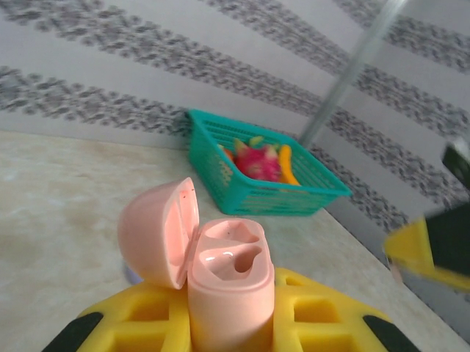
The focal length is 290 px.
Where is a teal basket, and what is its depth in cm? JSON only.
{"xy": [239, 194], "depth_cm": 50.6}
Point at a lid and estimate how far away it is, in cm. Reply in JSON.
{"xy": [158, 224], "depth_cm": 6.0}
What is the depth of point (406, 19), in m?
0.731
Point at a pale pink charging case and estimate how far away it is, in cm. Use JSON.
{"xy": [222, 257], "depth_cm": 7.5}
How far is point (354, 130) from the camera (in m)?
0.825
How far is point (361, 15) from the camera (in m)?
0.735
